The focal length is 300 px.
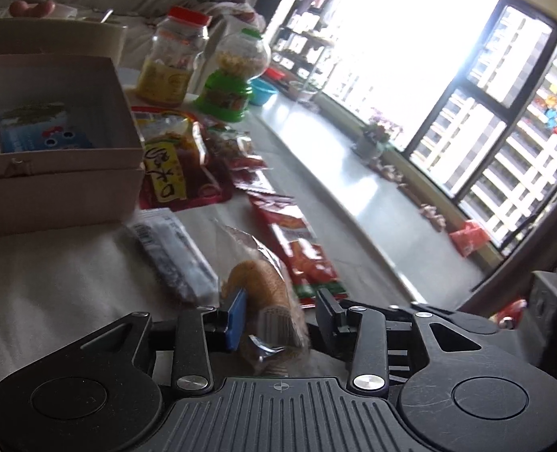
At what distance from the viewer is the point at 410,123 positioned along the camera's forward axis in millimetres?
2629

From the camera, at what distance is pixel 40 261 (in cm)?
15.4

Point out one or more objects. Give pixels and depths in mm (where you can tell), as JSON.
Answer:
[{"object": "blue packet", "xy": [39, 135], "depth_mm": 204}, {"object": "dark flat packet", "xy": [175, 256], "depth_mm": 217}, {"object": "golden bread bun", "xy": [263, 280]}, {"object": "open pink box", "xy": [39, 195], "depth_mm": 153}]

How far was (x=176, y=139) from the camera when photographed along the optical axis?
0.28m

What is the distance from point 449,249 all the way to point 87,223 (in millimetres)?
2415

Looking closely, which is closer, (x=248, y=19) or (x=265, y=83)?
(x=248, y=19)

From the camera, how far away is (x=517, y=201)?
2.13 metres

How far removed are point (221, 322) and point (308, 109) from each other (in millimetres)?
3322

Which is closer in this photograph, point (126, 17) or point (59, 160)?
point (59, 160)

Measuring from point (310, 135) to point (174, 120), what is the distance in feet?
7.53

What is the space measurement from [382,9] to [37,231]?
3.41 meters

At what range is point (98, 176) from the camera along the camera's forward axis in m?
0.18

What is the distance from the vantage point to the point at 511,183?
2.14 meters

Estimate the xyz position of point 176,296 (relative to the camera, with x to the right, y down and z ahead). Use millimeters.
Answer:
(-70, 49, 193)

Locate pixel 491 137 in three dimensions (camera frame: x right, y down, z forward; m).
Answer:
(1.937, -0.799, 2.132)

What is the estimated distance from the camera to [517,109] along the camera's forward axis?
1795 mm

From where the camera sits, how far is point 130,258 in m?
0.20

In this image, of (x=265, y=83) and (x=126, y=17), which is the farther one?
(x=265, y=83)
